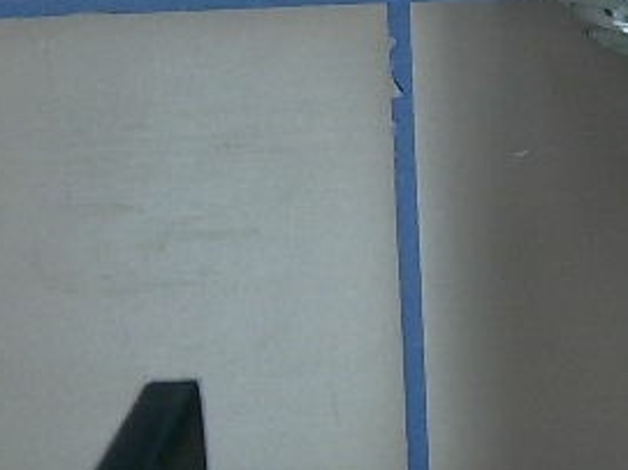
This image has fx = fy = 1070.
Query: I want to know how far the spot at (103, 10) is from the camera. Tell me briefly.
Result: Somewhere near 47 centimetres.
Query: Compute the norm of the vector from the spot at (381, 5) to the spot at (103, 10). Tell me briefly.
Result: Around 12 centimetres.
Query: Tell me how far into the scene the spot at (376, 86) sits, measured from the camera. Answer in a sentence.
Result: It's about 46 centimetres away.
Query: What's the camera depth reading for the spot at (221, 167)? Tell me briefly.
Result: Maybe 48 centimetres.
